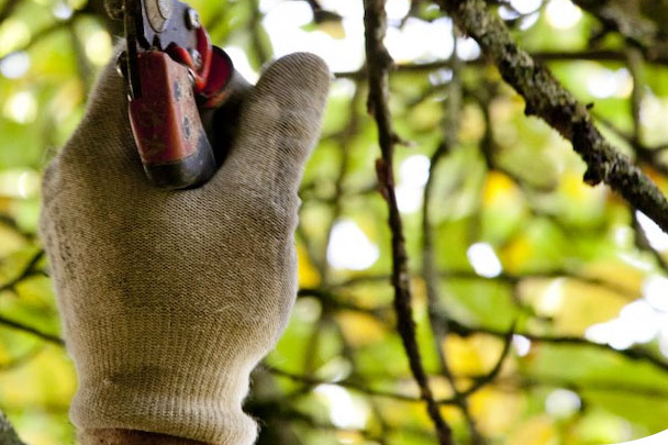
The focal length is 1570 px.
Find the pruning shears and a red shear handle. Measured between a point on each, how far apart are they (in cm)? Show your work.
Pruning shears: at (169, 59), depth: about 60.4 cm
Red shear handle: at (169, 124), depth: about 61.5 cm
Offset across the image: about 2.5 cm
Depth offset = 61.5 - 60.4 = 1.1 cm
Total distance = sqrt(offset across the image^2 + depth offset^2) = sqrt(2.5^2 + 1.1^2) = 2.7 cm
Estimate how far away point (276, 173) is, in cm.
66.7
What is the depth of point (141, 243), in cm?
63.9
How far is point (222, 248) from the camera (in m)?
0.643
